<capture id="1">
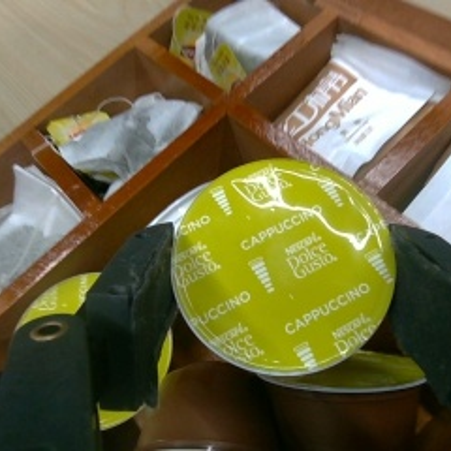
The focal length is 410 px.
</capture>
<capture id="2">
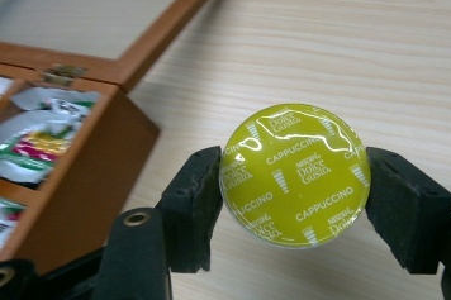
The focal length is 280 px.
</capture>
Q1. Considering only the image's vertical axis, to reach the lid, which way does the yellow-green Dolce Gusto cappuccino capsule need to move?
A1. up

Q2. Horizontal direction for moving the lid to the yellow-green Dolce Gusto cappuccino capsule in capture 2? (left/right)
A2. right

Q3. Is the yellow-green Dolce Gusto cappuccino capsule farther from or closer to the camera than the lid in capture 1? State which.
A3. closer

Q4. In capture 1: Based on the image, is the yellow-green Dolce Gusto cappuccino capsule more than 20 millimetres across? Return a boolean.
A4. true

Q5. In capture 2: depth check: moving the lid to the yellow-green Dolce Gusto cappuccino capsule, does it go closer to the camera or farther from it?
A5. closer

